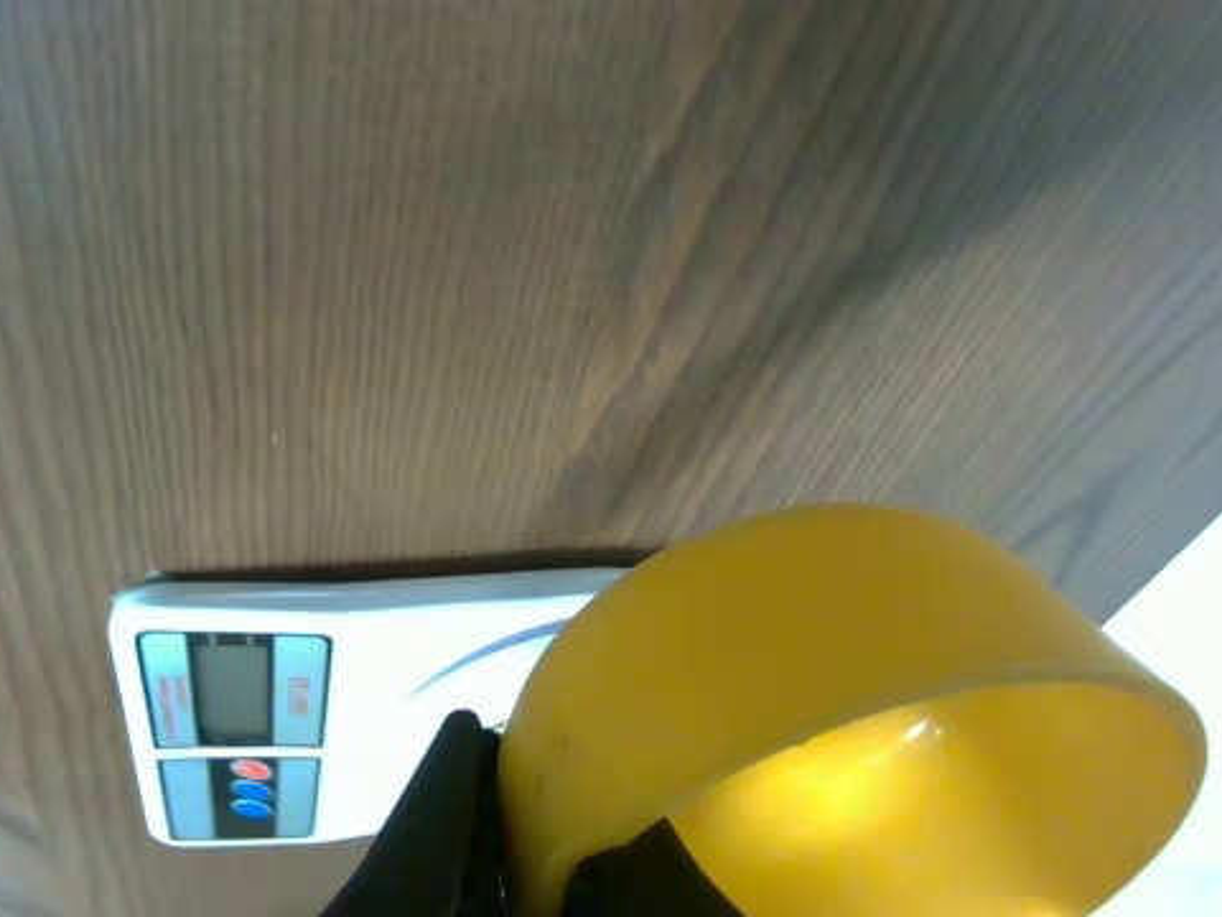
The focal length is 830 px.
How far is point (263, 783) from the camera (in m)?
0.30
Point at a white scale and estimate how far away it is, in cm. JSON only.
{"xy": [294, 686], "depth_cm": 26.0}
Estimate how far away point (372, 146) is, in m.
0.17
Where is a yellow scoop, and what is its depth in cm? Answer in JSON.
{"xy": [831, 689], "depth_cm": 6.6}
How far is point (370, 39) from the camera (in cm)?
15.6
